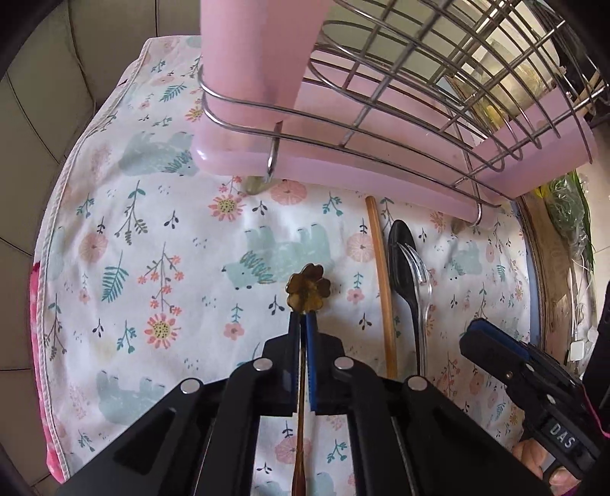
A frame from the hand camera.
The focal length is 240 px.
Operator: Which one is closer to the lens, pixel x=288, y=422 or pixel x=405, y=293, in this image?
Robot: pixel x=288, y=422
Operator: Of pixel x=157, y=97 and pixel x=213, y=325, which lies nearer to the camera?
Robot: pixel x=213, y=325
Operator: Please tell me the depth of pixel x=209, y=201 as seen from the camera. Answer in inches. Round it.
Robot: 5
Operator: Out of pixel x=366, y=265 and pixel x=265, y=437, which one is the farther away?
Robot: pixel x=366, y=265
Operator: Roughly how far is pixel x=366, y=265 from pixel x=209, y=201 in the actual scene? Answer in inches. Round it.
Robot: 4
